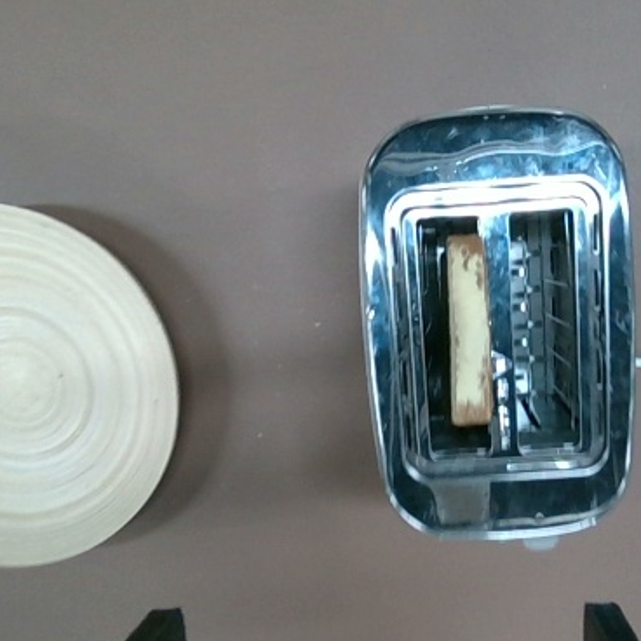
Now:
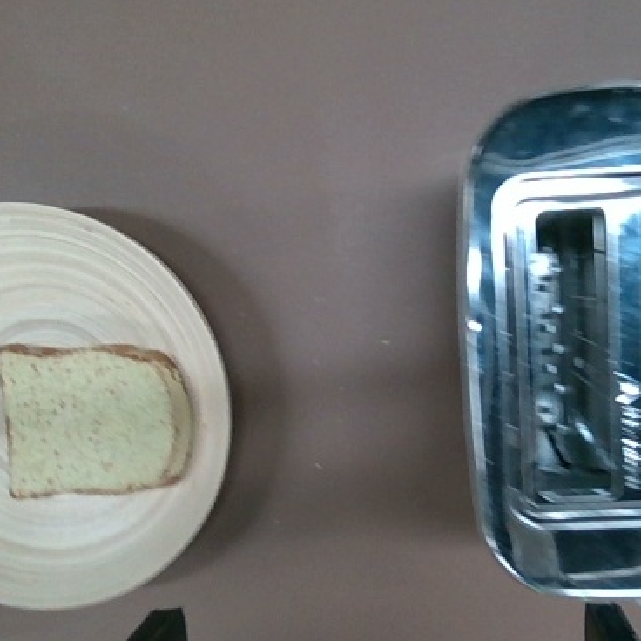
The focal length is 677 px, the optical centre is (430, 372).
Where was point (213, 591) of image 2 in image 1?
[169, 549]
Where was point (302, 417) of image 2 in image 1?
[244, 392]
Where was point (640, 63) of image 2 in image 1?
[537, 76]
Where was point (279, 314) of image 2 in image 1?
[221, 300]
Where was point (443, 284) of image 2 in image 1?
hidden
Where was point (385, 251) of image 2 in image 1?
[315, 244]
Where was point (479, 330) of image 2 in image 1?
[375, 317]
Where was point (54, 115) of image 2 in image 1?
[10, 120]
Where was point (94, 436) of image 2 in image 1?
[56, 412]
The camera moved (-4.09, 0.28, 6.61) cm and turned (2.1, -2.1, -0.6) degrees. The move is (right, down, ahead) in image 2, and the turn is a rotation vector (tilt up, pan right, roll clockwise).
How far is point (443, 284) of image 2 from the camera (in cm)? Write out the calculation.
Same point in image 1: hidden, so can't triangulate
Estimated depth ≈ 49.8 cm
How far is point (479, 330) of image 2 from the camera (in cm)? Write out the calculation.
Same point in image 1: (375, 317)
Lens distortion: small
With the camera's turn undone = (375, 317) rotated by (-2.1, 2.1, 0.6) degrees = (400, 342)
Shift in x = 400 - 479 = -79 px
Pixels from centre = 400 - 430 = -30 px
Depth = (focal length × move right - pixels from centre × move ahead) / shift = (677 × (-4.09) - (-30) × 6.61) / (-79) = (-2768.93 - (-198.3)) / (-79) = -2570.63 / (-79) = 32.5 cm
